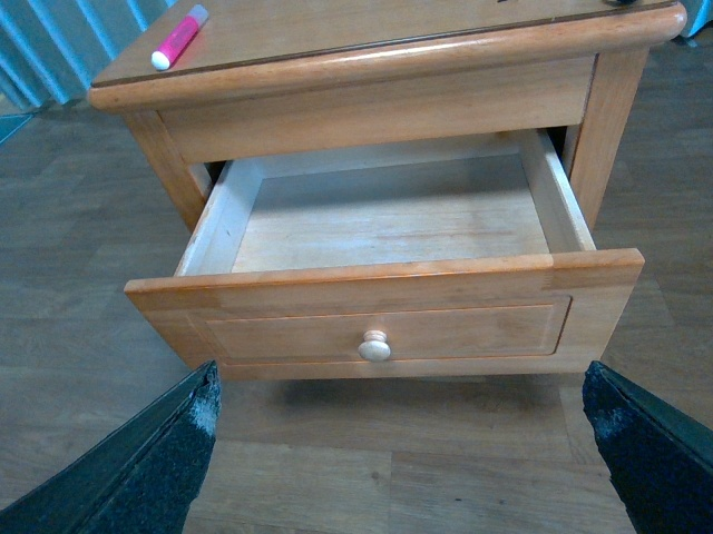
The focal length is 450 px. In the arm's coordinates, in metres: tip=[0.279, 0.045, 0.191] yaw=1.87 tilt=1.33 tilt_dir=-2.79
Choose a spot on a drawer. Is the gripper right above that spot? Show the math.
Drawer: at (446, 325)
Spot straight below the gripper: below the image
Offset right in the image ≈ 0.026 m
Offset up in the image ≈ 0.158 m
Image right, in the arm's axes = (cos(yaw), sin(yaw)) = (cos(1.87), sin(1.87)) = (-0.295, 0.956)
Image up, in the arm's axes = (-sin(yaw), cos(yaw)) = (-0.956, -0.295)
Move = offset right * image right + offset up * image up = 0.026 * (-0.295, 0.956) + 0.158 * (-0.956, -0.295) = (-0.159, -0.022) m
New position = tip + move = (0.279, 0.045) + (-0.159, -0.022) = (0.120, 0.023) m
Length of the move = sqrt((-0.159)^2 + (-0.022)^2) = 0.161 m
Lined up (within 0.02 m)? 0.161 >= 0.02, so no
